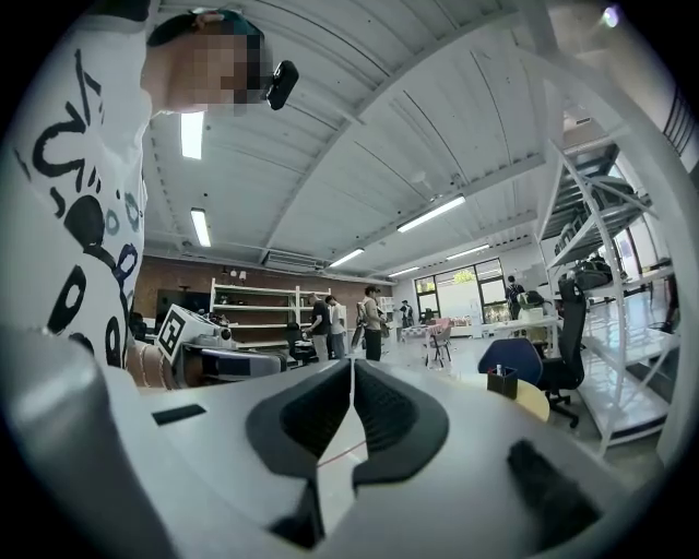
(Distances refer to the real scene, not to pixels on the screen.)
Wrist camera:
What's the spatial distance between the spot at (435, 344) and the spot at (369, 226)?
approximately 2.82 m
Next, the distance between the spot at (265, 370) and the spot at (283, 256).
approximately 4.30 m
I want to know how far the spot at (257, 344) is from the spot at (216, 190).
approximately 3.49 m
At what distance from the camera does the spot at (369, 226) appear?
approximately 3.47 m
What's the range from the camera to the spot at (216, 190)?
approximately 1.91 m
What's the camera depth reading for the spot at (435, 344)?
approximately 3.00 m
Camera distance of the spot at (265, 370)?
approximately 0.16 m
